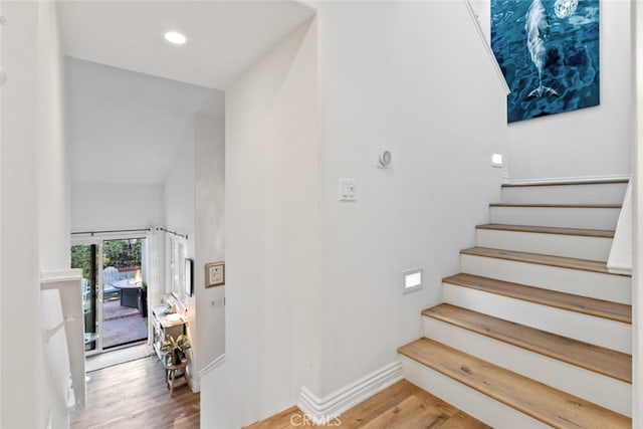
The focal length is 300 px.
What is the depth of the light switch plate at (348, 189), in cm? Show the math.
Opposite edges: (348, 178), (348, 201)
Real size ≈ 12.3 cm
Size in pixels = 201 - 178 = 23 px
Distance = focal length × real size / size in pixels = 300 × 12.3 / 23 = 160.4 cm
